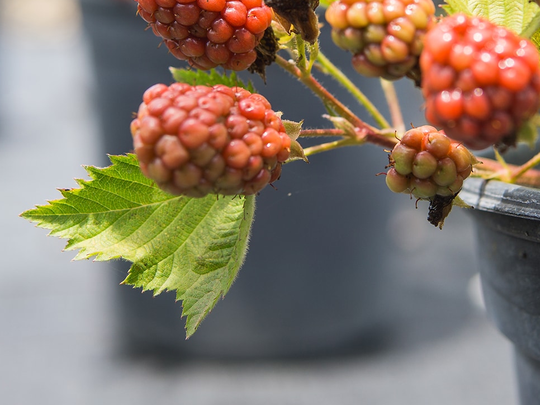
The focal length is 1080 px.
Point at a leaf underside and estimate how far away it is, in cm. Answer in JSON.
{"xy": [155, 233], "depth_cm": 20.0}
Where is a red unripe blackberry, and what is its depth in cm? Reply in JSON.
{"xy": [208, 139], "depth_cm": 16.8}
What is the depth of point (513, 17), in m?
0.184
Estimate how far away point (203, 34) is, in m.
0.184
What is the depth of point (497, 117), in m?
0.150
